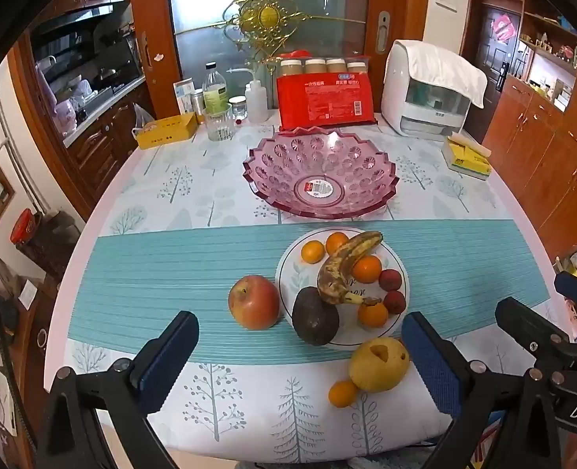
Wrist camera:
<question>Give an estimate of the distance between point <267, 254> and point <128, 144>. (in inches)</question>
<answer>Approximately 69.6 in</answer>
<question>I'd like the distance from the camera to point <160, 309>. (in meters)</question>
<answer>Approximately 0.320 m</answer>
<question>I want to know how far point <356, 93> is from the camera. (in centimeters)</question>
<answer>Approximately 58.1 cm</answer>
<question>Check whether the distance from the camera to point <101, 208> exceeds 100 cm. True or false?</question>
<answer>False</answer>
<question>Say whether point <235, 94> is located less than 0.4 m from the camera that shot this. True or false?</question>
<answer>False</answer>
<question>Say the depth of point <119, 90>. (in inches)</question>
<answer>Approximately 51.1 in</answer>
